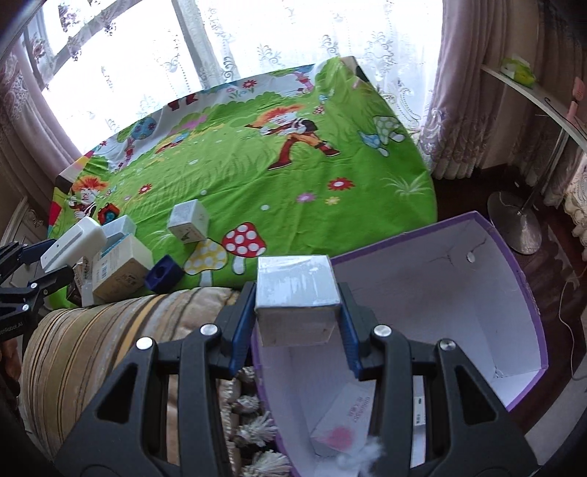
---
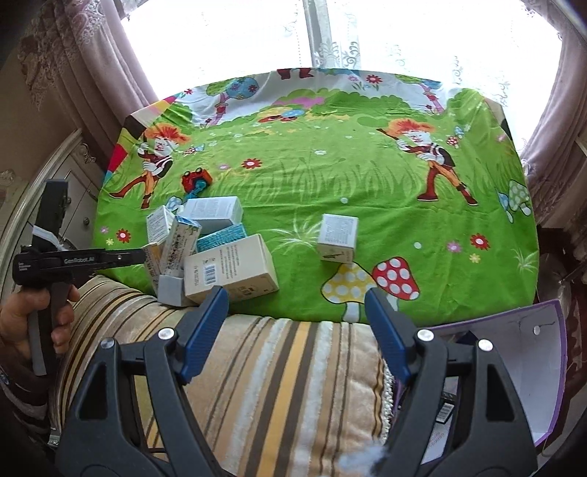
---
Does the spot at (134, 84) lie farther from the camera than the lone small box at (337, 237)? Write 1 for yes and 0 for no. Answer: 1
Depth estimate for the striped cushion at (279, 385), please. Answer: It's roughly 5.4 inches from the lens.
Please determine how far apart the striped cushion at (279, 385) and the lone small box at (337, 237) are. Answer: 6.2 inches or so.
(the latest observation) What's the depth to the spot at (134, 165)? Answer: Depth: 16.3 inches.
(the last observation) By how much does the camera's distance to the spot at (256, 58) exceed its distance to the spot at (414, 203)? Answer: Close to 11.4 inches.
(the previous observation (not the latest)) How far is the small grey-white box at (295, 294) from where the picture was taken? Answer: About 4.0 inches.
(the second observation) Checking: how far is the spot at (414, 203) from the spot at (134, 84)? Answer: Close to 32.8 inches.
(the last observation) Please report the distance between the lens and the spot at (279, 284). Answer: Its depth is about 10.3 inches.
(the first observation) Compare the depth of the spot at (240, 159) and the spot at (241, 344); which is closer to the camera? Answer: The spot at (241, 344) is closer.
